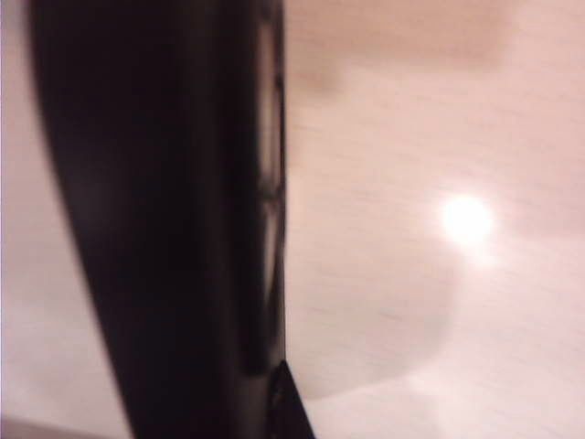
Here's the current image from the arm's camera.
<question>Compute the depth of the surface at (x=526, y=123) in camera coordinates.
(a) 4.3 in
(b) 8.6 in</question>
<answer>(a)</answer>
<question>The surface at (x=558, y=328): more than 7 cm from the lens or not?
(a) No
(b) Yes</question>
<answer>(b)</answer>
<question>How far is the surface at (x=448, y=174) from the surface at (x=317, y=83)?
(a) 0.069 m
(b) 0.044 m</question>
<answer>(b)</answer>
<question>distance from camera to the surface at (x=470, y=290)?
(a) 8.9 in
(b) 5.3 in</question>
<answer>(b)</answer>
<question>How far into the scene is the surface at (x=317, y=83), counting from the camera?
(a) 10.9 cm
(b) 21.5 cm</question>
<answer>(a)</answer>
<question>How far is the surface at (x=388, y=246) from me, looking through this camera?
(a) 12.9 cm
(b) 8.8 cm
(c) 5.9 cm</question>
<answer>(a)</answer>
